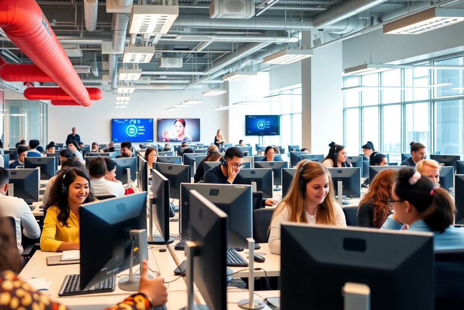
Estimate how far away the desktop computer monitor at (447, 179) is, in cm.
552.0
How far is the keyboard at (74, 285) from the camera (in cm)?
252.7
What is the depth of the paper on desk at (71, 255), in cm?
311.5
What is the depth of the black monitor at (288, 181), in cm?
555.9
